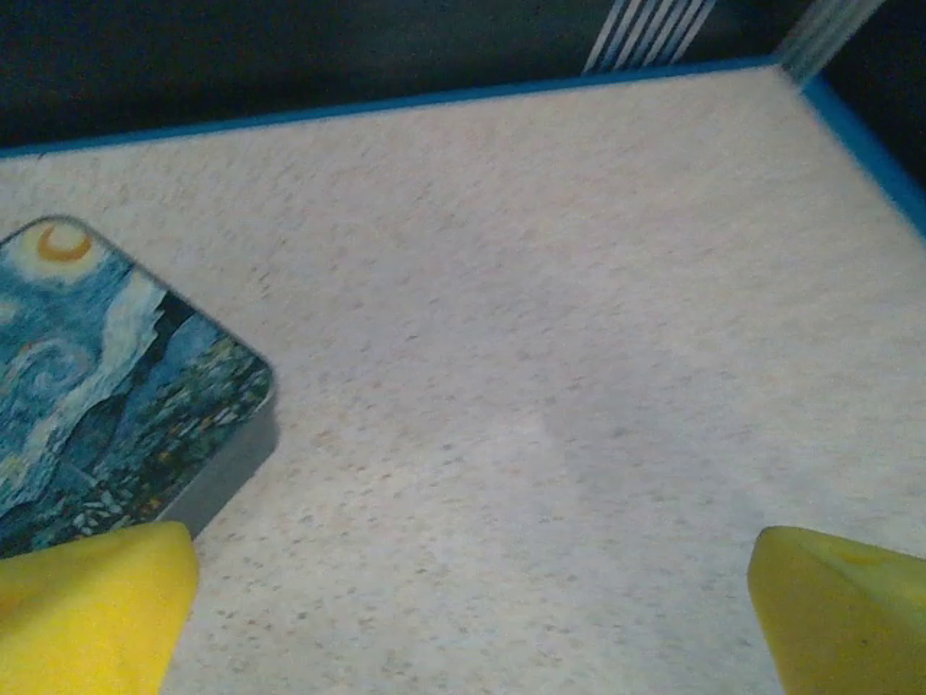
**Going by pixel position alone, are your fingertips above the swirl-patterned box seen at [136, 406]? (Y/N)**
N

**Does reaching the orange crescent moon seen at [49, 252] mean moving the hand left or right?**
left

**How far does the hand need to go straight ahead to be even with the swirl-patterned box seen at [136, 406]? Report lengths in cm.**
11.0 cm

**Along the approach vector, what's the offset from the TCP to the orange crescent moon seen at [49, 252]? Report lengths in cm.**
15.3 cm

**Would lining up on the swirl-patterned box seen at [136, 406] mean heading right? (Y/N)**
N

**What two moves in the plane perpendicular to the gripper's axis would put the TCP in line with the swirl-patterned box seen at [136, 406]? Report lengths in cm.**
left by 12.8 cm, down by 4.4 cm

